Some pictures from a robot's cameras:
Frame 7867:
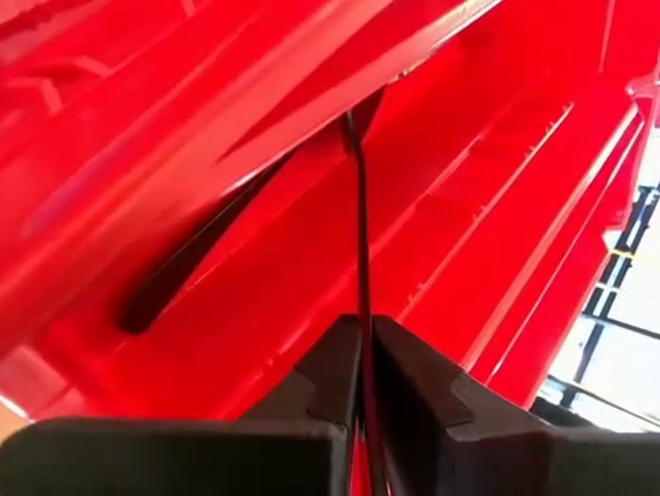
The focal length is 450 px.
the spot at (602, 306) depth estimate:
2.927 m
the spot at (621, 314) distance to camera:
2.846 m
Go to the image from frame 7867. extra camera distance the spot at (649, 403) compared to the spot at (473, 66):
2.286 m
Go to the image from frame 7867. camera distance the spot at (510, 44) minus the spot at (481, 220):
0.064 m
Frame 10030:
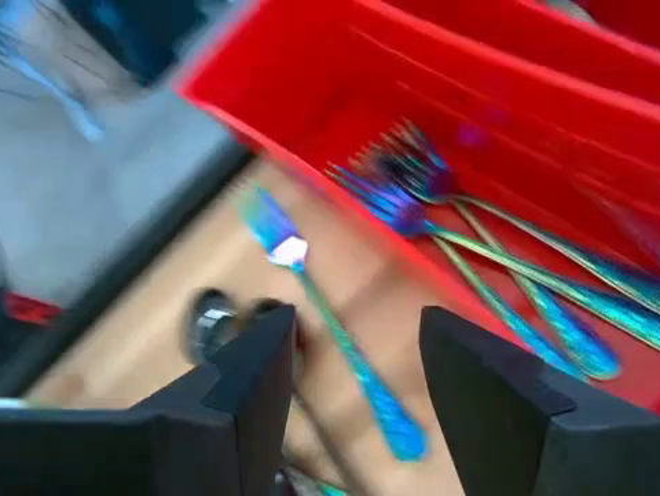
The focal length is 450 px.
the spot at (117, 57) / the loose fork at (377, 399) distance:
2.509 m
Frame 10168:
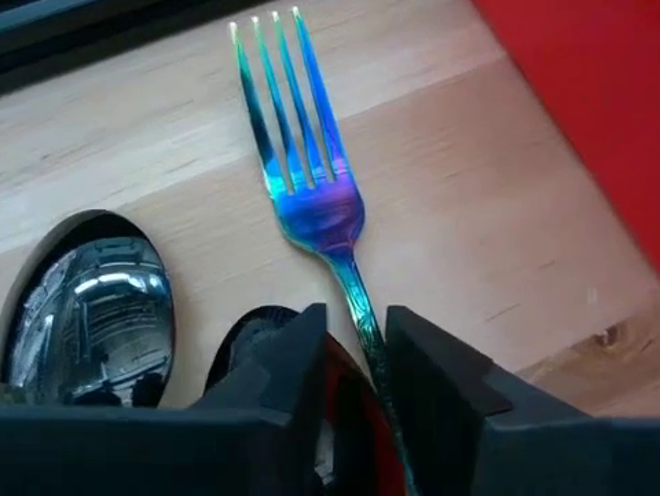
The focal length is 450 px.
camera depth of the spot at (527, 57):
0.139 m
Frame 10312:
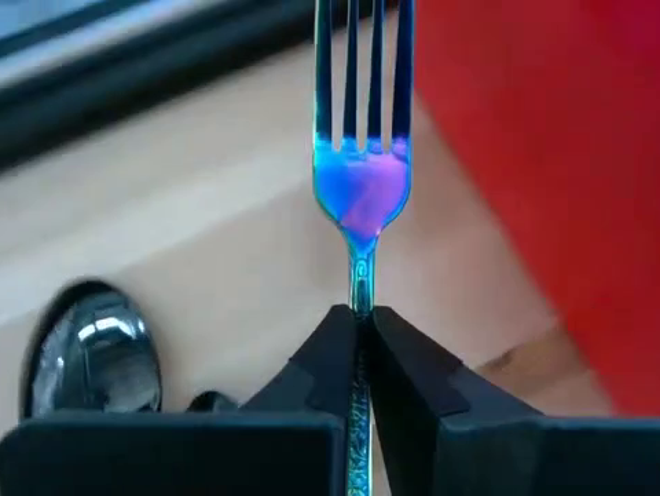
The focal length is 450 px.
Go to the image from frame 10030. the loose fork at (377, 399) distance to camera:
0.249 m
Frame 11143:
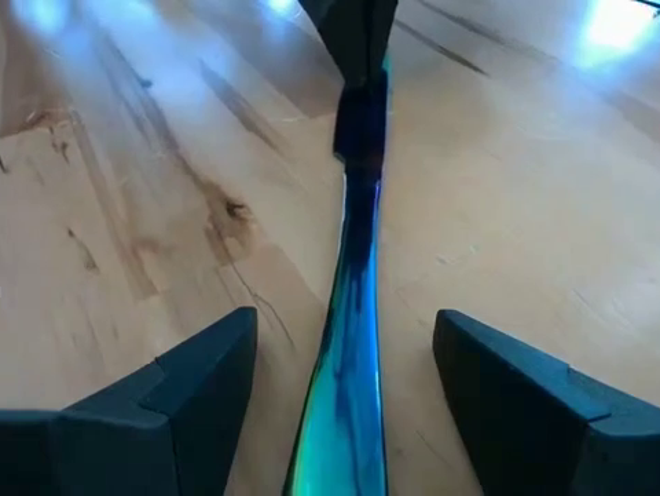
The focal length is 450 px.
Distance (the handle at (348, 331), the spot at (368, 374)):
0.012 m
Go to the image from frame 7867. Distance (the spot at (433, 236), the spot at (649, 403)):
3.064 m
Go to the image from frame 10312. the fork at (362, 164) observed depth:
0.098 m
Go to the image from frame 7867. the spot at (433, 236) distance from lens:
0.187 m
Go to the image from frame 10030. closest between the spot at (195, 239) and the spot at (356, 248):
The spot at (356, 248)
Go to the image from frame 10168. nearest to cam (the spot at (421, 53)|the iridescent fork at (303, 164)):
The iridescent fork at (303, 164)
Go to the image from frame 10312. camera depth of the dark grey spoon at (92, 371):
0.135 m
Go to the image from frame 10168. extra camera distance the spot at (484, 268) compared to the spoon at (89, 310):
0.021 m
